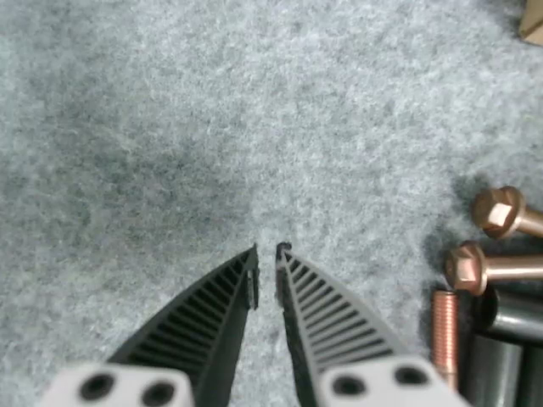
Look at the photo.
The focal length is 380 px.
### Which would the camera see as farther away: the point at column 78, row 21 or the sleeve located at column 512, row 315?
point at column 78, row 21

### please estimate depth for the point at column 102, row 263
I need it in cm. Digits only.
15.1

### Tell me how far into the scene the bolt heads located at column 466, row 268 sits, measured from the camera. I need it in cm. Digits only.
13.8

